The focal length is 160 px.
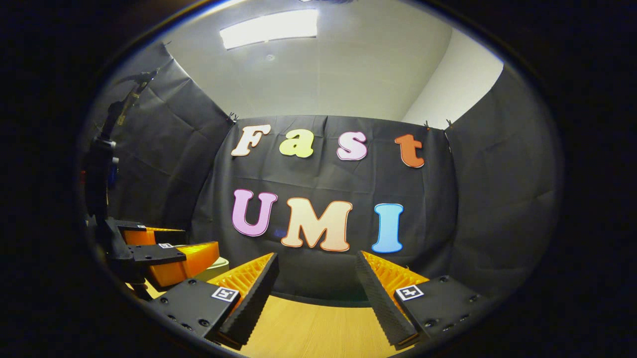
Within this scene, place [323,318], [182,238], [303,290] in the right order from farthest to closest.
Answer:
[182,238] → [303,290] → [323,318]

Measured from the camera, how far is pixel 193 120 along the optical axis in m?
0.939

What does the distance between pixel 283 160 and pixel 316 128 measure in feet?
1.158

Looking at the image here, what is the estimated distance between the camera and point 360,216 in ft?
2.562

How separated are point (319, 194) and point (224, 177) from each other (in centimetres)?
65.0

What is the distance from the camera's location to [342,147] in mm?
946

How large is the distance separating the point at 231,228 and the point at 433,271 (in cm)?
118.2

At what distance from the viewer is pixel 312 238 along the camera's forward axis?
0.767 metres

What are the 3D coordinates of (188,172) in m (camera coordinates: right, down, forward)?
(-0.953, -0.189, 0.968)

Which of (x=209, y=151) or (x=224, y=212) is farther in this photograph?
(x=209, y=151)

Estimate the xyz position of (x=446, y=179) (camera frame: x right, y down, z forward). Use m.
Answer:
(0.824, -0.110, 0.780)

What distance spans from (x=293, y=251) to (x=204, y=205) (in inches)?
28.88

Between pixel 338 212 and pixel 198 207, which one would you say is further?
pixel 198 207

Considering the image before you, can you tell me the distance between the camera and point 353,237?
749 mm

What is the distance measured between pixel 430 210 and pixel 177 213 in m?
1.621

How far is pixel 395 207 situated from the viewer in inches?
30.39

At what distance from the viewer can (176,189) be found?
854 mm

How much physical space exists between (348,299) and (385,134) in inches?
44.15

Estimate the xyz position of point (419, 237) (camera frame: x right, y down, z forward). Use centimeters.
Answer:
(54.7, 25.2, 70.2)

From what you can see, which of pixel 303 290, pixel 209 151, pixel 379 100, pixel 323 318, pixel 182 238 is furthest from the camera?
pixel 379 100

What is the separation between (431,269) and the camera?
0.634 metres

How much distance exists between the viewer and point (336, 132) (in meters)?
0.996
